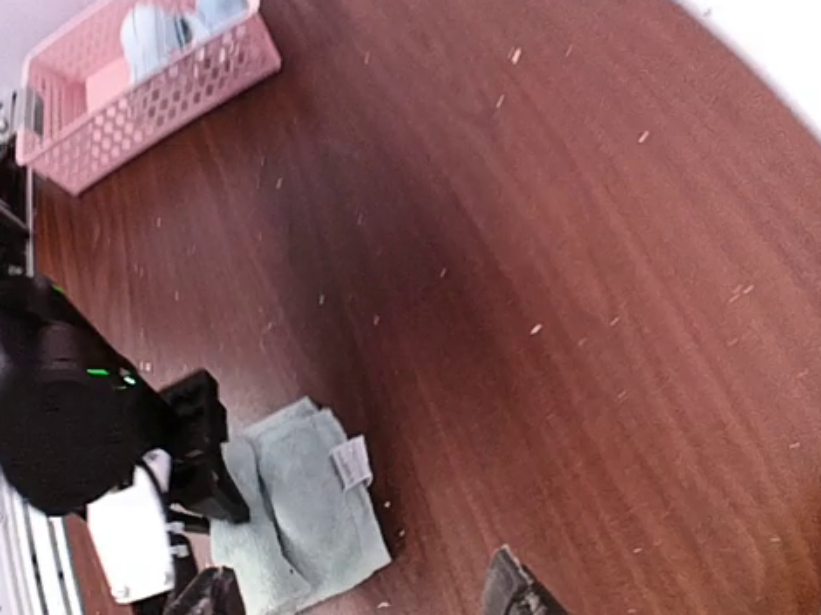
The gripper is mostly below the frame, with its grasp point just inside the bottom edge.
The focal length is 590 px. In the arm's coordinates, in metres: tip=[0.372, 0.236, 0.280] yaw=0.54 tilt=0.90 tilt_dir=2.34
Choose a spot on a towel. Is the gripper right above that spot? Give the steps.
Towel: at (307, 546)
Spot straight below the gripper: (491, 556)
Gap right in the image ≈ -0.115 m
Gap up in the image ≈ 0.011 m
Image right, in the arm's axes = (cos(yaw), sin(yaw)) = (cos(0.54), sin(0.54)) = (0.858, 0.514)
Image up, in the arm's axes = (-sin(yaw), cos(yaw)) = (-0.514, 0.858)
Move = gap right × image right + gap up × image up = -0.115 × (0.858, 0.514) + 0.011 × (-0.514, 0.858) = (-0.104, -0.050) m
New position = tip + move = (0.372, 0.236) + (-0.104, -0.050) = (0.268, 0.186) m
Length of the move = √((-0.104)² + (-0.050)²) = 0.115 m
Lined up (within 0.02 m)? 0.115 ≥ 0.02, so no
